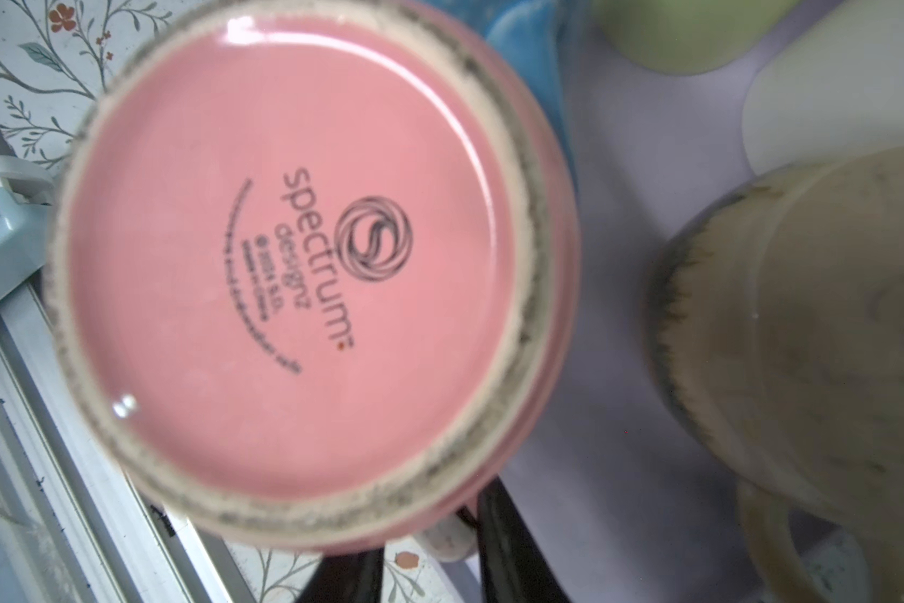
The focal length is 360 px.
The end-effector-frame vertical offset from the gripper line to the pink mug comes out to 6 centimetres up.
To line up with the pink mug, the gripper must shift left.
